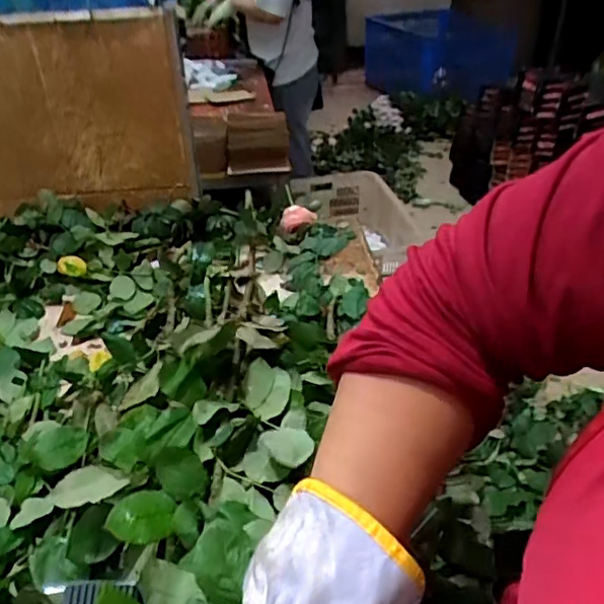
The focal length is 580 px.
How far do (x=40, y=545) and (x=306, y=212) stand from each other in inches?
26.66

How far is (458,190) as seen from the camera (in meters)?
2.528

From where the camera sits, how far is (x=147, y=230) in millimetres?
991

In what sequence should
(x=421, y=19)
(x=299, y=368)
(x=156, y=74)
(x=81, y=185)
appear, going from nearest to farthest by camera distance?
(x=299, y=368) < (x=156, y=74) < (x=81, y=185) < (x=421, y=19)

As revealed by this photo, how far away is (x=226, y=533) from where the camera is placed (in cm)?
36.2

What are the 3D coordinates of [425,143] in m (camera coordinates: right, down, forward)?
(0.568, -0.732, 2.668)

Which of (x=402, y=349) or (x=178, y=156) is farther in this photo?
(x=178, y=156)

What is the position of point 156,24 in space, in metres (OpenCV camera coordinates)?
(-0.213, -0.405, 0.845)

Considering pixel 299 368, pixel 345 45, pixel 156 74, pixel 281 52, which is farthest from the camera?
pixel 345 45

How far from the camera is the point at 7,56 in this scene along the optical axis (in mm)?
850

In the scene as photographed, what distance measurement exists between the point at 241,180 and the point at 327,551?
1.069 metres

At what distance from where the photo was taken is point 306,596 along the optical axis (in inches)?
10.68

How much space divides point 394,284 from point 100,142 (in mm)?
750

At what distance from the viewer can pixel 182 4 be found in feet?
6.456

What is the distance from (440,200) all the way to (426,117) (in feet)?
1.321

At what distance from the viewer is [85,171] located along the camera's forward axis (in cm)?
97.9

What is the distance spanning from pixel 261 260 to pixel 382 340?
25.91 inches

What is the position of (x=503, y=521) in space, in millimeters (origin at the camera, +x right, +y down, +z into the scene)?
(417, 454, 1197)

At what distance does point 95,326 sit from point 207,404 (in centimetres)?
40.8

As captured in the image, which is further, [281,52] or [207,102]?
[281,52]

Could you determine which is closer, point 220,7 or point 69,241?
point 69,241

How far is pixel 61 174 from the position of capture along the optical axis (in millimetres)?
985

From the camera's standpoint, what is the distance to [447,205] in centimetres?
255.6
